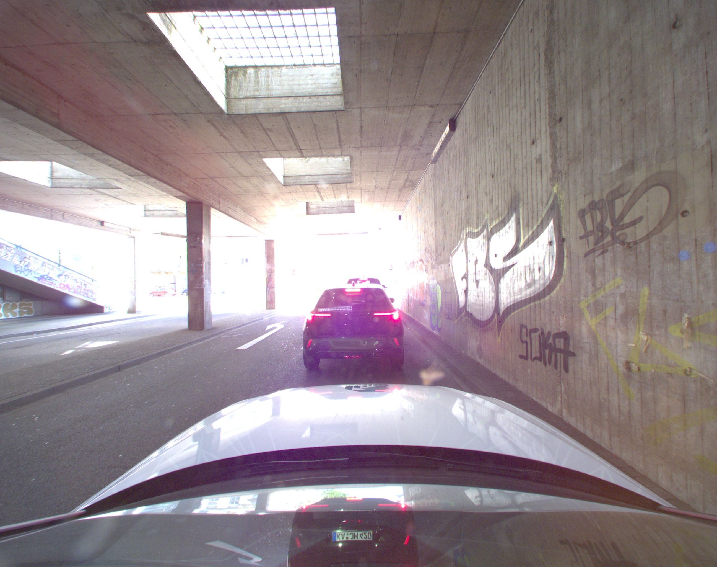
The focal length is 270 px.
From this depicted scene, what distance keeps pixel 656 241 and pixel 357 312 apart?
11.1 ft

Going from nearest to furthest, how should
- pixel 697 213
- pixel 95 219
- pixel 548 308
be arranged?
pixel 697 213 < pixel 548 308 < pixel 95 219

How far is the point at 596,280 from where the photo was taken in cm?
234

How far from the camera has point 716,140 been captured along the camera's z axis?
5.11ft

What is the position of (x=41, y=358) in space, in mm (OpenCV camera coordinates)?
(-6982, 1640, 5820)

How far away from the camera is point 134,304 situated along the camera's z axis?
15.6 metres

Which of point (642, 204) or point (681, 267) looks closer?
point (681, 267)

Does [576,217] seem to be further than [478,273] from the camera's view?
No

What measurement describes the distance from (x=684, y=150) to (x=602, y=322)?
131 centimetres

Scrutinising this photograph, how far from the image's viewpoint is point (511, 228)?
11.9 feet

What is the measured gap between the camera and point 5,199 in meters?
9.99

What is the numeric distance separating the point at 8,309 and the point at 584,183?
71.0 feet

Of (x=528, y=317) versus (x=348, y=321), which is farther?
(x=348, y=321)

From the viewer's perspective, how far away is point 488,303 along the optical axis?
439cm

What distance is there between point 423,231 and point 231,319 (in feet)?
27.8

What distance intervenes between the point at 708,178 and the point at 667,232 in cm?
35

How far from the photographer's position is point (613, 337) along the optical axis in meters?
2.19

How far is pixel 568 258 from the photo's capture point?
266cm

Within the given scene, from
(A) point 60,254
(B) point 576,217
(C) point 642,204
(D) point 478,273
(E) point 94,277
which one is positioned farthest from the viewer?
(E) point 94,277

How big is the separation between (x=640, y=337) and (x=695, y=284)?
514mm

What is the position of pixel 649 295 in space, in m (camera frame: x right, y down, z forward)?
(2.05, 0.10, 1.93)

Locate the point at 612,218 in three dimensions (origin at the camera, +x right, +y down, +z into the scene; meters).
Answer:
(2.05, -0.51, 2.21)

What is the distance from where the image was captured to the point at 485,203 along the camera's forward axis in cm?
439
